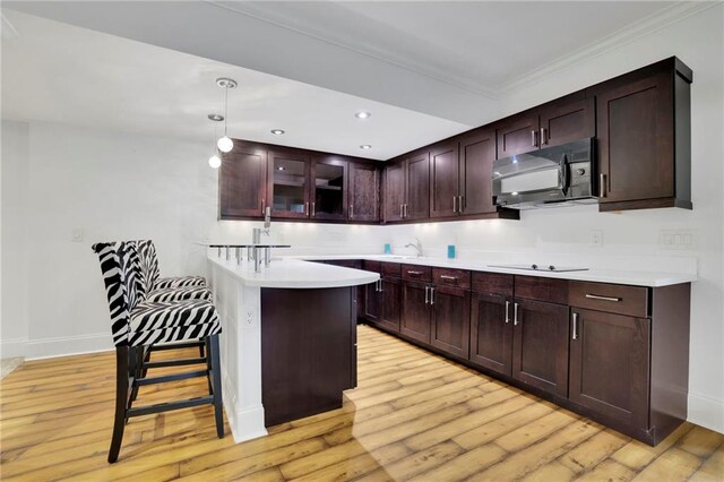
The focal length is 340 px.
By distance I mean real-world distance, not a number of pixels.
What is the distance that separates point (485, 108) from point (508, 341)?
225 cm

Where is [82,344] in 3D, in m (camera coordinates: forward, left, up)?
(3.43, 2.78, -1.03)

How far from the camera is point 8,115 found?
10.4ft

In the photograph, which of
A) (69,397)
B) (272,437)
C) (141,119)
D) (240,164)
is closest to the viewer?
(272,437)

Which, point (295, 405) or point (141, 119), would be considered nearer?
point (295, 405)

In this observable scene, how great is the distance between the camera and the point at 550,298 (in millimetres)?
2326

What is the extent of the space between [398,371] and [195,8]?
2964mm

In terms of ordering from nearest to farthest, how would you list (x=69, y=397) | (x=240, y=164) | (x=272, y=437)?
1. (x=272, y=437)
2. (x=69, y=397)
3. (x=240, y=164)

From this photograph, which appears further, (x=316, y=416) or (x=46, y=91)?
(x=46, y=91)

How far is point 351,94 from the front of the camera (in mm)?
2695

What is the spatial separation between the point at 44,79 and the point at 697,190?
14.7 ft

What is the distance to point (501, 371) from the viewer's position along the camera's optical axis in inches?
104

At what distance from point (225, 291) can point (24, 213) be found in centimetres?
255

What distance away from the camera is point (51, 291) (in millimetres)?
3367

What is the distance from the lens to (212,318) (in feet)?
6.32

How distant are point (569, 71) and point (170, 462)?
152 inches

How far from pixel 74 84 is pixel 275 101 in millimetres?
1435

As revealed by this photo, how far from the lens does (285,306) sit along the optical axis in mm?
2076

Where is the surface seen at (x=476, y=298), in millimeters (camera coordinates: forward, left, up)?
(2859, -952, -474)

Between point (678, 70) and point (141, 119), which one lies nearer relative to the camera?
point (678, 70)

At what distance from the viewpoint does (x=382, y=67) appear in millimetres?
2828

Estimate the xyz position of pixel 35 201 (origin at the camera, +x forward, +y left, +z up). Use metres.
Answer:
(3.30, 3.13, 0.37)

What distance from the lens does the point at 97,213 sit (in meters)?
3.53
